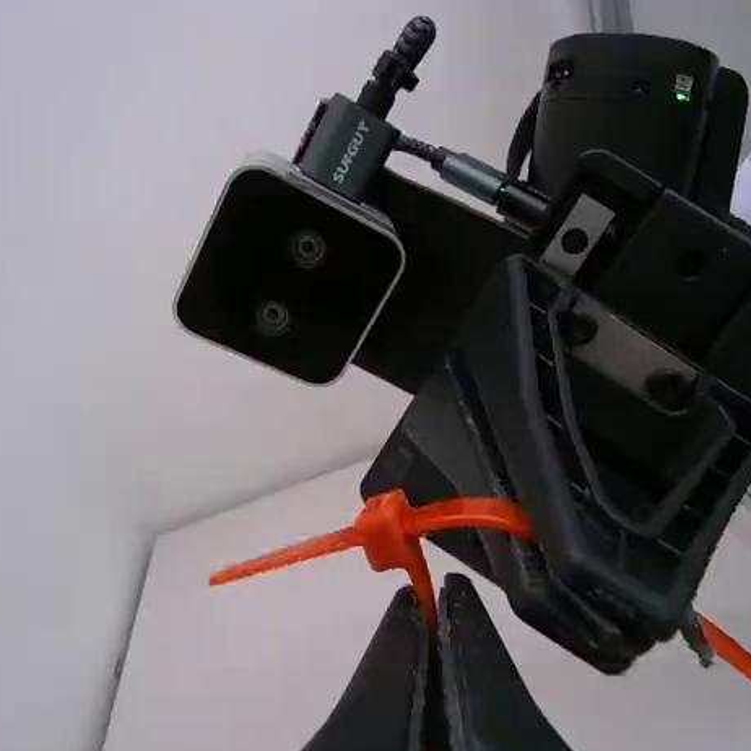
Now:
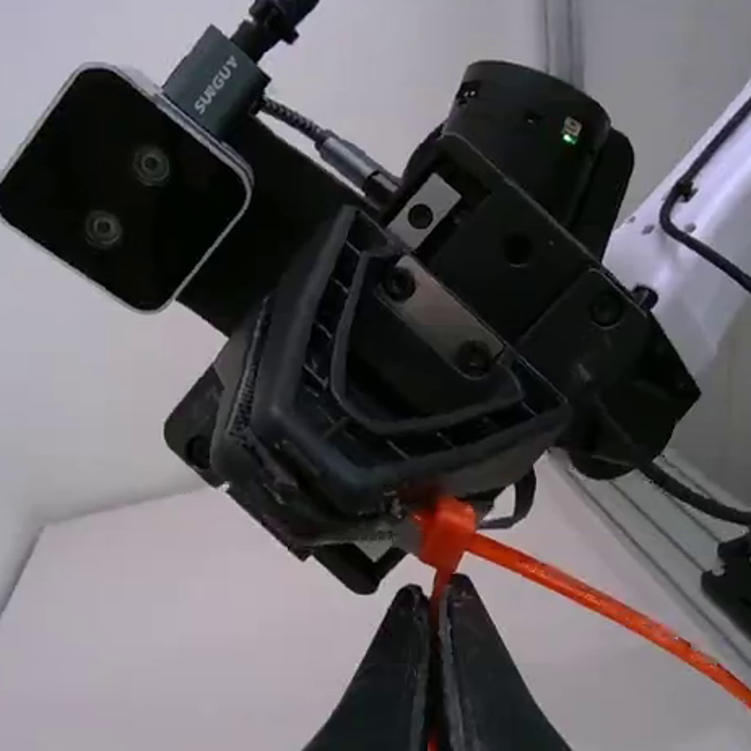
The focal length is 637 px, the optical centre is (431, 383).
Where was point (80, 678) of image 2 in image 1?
[217, 678]
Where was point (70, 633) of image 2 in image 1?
[199, 636]
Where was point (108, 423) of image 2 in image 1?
[200, 433]
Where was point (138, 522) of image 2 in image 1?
[242, 525]
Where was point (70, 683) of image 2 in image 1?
[209, 684]
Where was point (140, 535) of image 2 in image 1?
[246, 537]
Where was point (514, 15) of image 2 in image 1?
out of view
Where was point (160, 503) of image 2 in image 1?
[258, 504]
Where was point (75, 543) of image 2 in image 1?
[187, 551]
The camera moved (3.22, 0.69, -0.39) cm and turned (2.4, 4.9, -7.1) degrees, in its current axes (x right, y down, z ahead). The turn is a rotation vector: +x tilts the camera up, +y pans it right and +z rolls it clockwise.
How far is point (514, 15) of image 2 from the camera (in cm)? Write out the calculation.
In image 1: out of view, so can't triangulate
Estimated depth ≈ 80.1 cm
